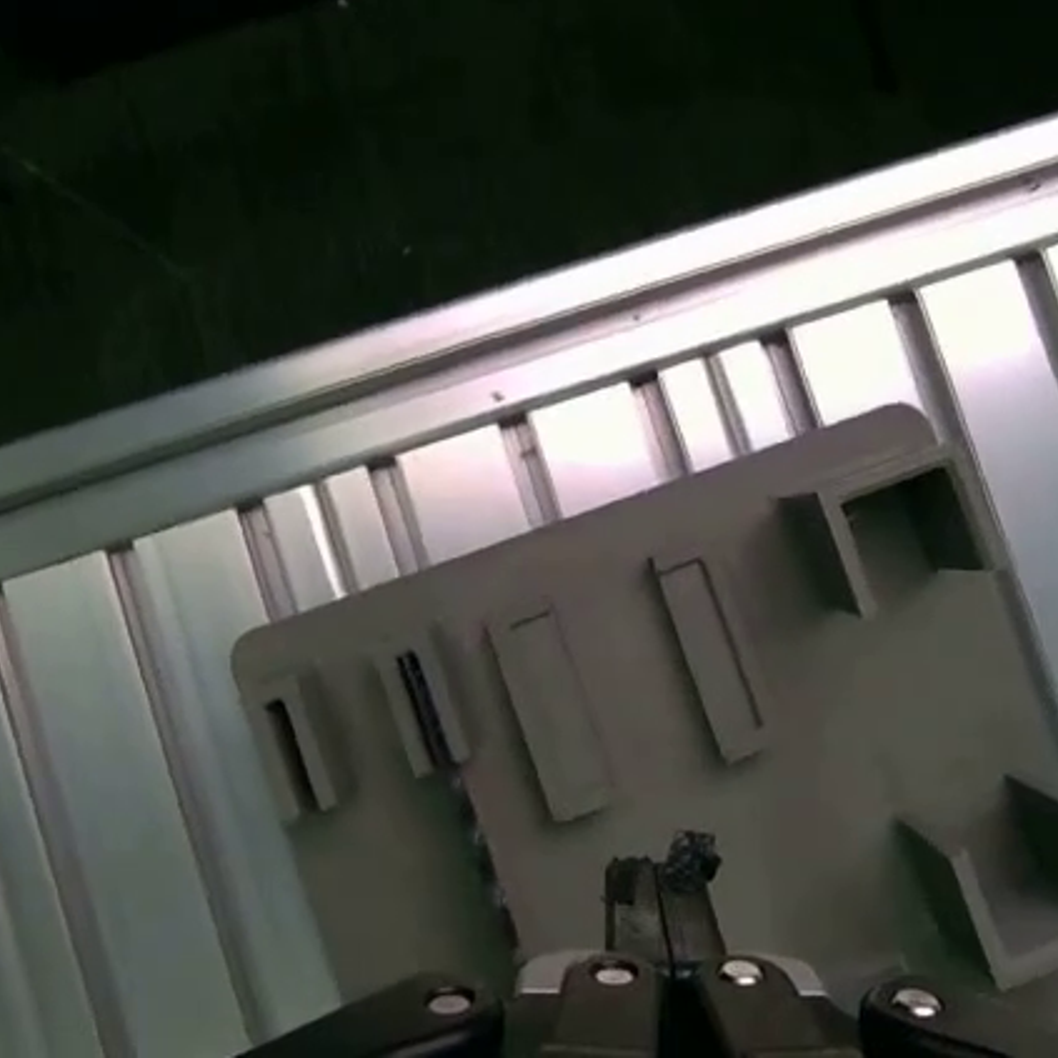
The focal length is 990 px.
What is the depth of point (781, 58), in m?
1.096
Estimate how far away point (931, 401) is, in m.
0.289
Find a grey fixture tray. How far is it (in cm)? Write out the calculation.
Position in the image: (769, 651)
Opposite edges: (335, 972), (1050, 719)
Span in pixels = √((1050 - 335)² + (972 - 719)²) = 758 px
True span ≈ 21.1 cm
Distance = focal length · true span / span in pixels = 990 · 21.1 / 758 = 27.6 cm
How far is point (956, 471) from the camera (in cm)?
24.2
